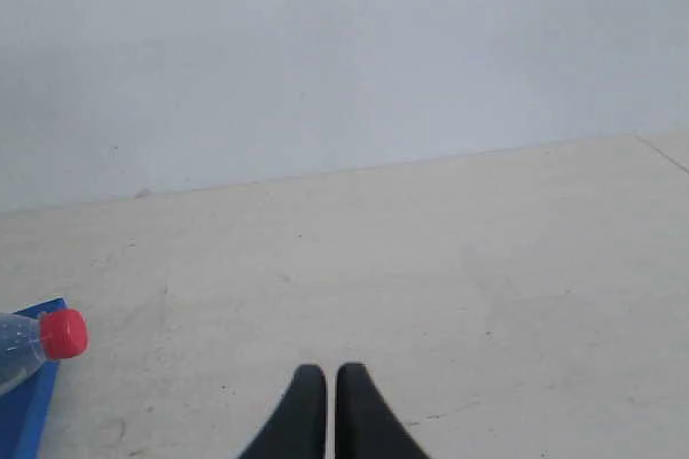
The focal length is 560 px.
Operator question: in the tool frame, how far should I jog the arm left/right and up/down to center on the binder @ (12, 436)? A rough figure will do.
Left 19 cm / down 15 cm.
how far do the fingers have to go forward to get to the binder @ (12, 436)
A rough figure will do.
19 cm.
